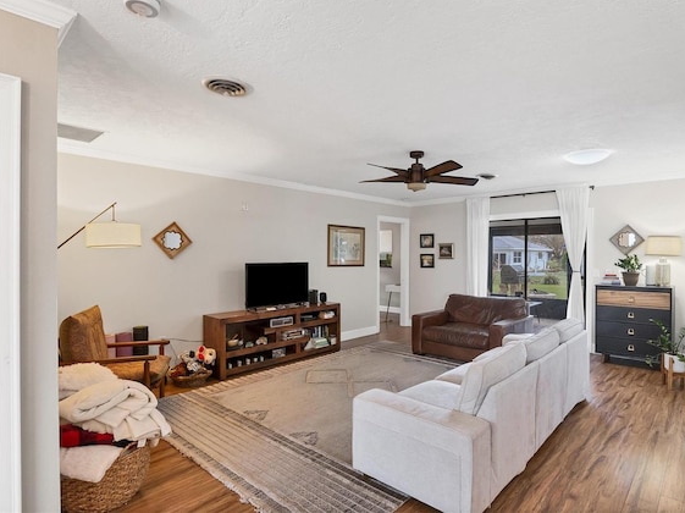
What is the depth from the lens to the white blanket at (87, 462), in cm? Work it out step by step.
Opposite edges: (59, 450), (124, 450)
Actual size across the line of sight ≈ 35.0 cm
Apparent size = 124 - 59 = 65 px
Focal length ≈ 380 px
Depth = focal length * actual size / apparent size = 380 * 35.0 / 65 = 204.6 cm
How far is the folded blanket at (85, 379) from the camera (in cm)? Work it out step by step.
Opposite edges: (58, 397), (117, 375)
Actual size across the line of sight ≈ 39.4 cm
Apparent size = sqrt((117 - 58)^2 + (397 - 375)^2) = 63 px
Depth = focal length * actual size / apparent size = 380 * 39.4 / 63 = 237.7 cm
